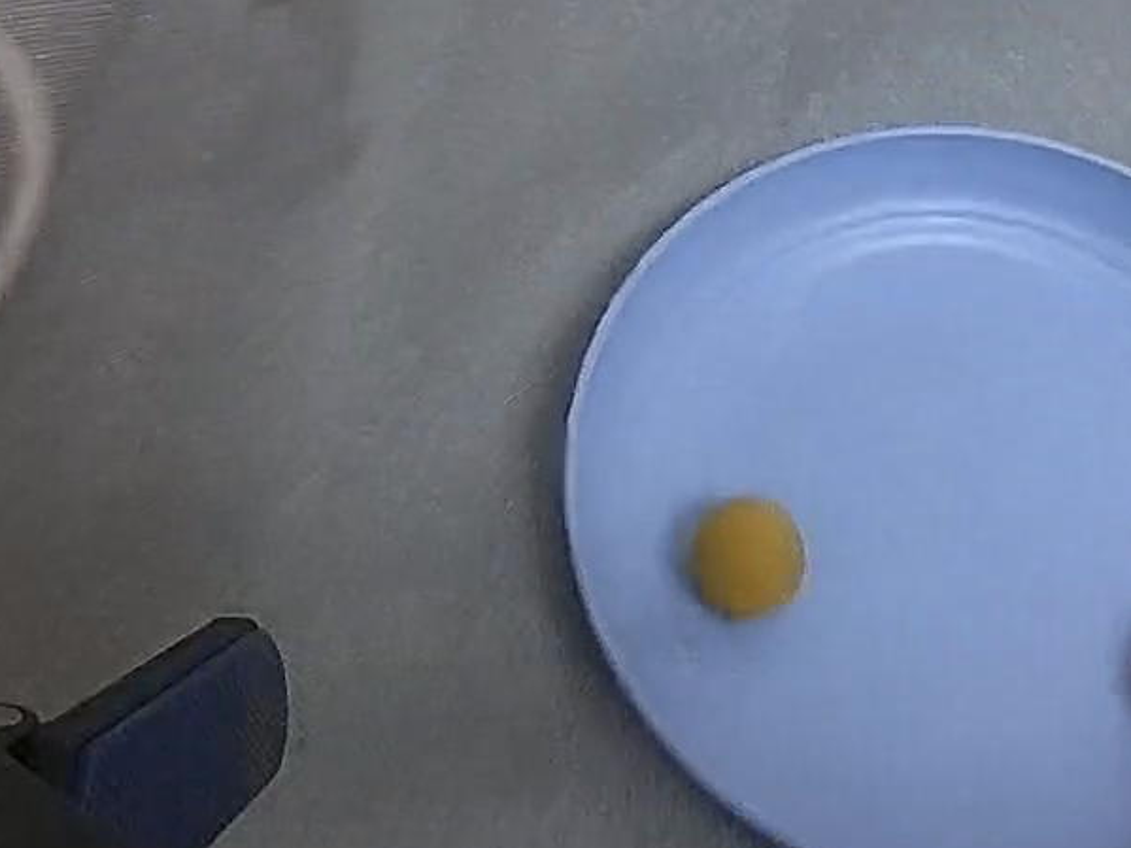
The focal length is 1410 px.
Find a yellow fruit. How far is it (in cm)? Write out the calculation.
Pixel: (746, 556)
Endpoints: (728, 498), (758, 617)
Apparent size = √((758 − 728)² + (617 − 498)²) = 123 px
Actual size ≈ 2.7 cm
Depth = focal length × actual size / apparent size = 1410 × 2.7 / 123 = 31.0 cm
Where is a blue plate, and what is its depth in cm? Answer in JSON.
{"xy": [982, 339], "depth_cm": 35.2}
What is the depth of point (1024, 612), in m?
0.317
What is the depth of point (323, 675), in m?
0.297
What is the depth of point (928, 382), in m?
0.345
